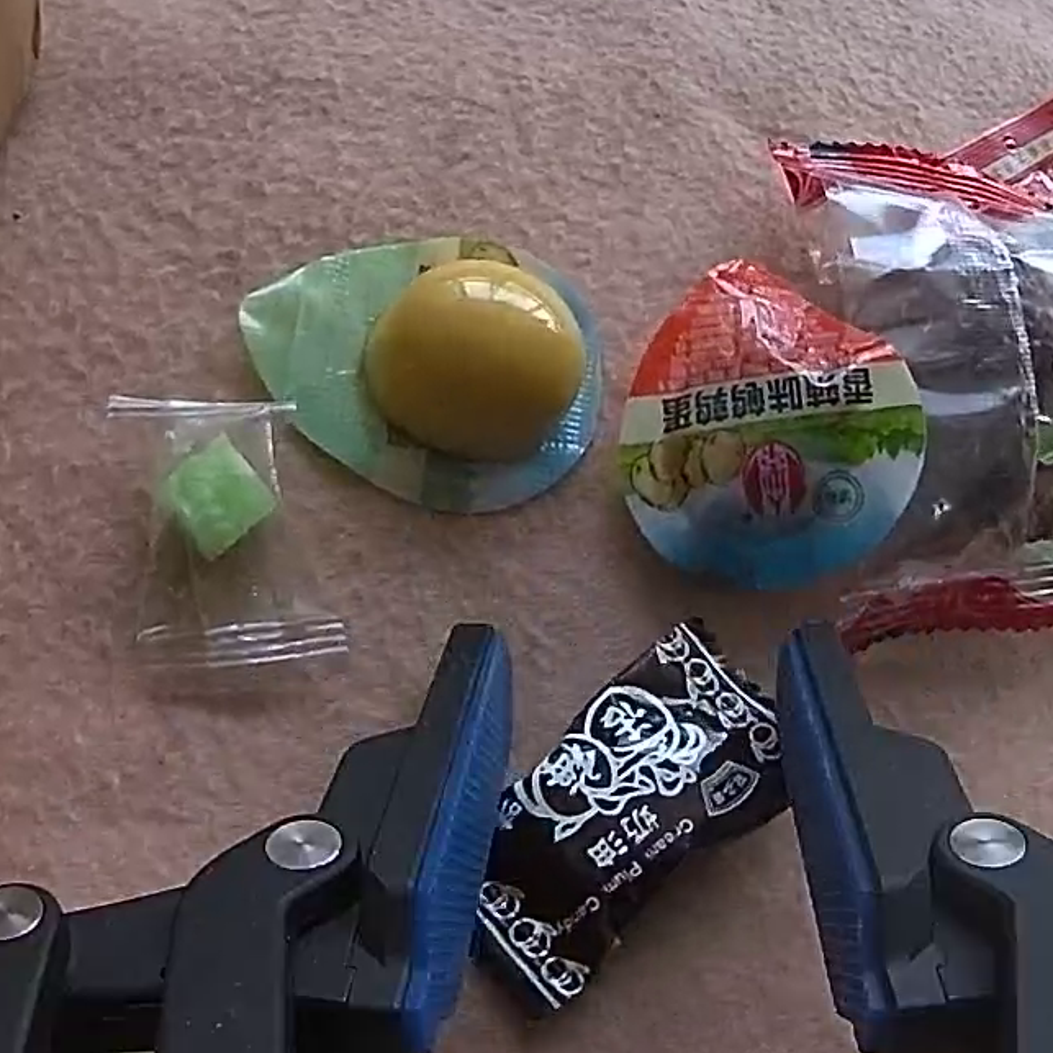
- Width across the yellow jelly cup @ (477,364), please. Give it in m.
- About 0.028 m
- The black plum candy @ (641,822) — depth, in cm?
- About 11.0 cm
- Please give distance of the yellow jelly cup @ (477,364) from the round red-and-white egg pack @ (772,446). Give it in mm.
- About 40 mm
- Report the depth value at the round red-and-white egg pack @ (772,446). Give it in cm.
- About 13.3 cm
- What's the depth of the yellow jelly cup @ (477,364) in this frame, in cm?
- About 12.9 cm
